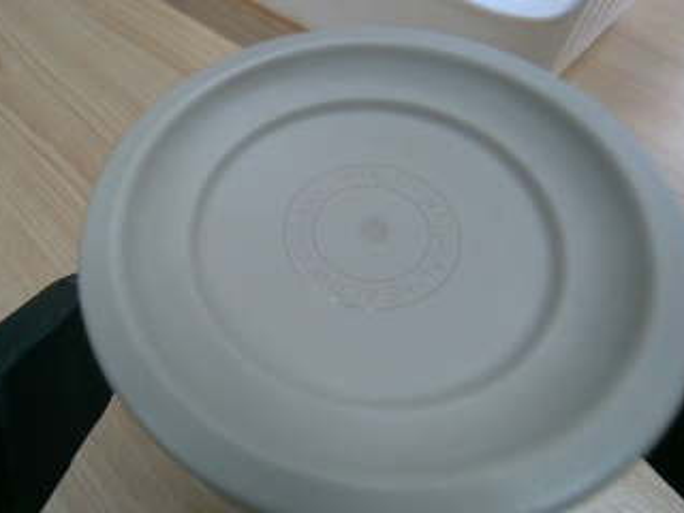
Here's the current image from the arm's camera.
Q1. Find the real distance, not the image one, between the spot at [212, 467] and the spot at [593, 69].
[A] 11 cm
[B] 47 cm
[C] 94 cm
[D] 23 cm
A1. D

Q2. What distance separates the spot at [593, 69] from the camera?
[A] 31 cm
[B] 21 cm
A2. B

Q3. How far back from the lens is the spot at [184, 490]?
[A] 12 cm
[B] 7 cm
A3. A

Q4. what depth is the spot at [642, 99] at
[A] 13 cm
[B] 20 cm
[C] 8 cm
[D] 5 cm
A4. B

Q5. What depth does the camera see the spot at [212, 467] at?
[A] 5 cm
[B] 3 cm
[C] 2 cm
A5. A

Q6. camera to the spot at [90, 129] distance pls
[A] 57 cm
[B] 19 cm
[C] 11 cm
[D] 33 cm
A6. B

